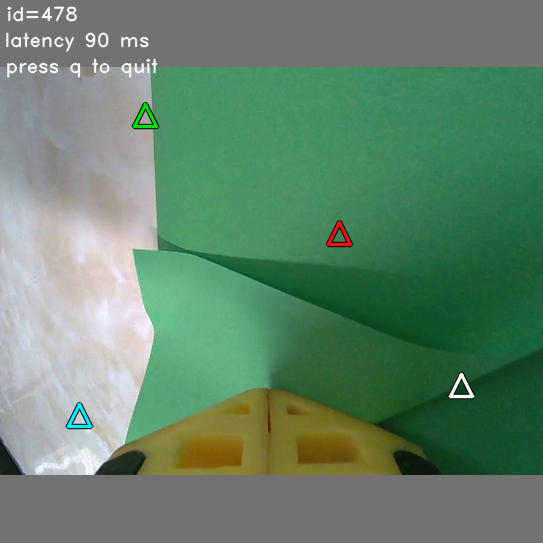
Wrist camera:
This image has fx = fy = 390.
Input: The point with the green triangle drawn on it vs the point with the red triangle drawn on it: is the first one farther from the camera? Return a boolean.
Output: true
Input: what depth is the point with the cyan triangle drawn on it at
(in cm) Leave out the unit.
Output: 18.7
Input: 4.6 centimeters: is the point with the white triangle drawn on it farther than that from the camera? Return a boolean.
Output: true
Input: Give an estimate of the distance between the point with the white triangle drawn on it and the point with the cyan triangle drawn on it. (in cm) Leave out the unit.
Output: 18.2
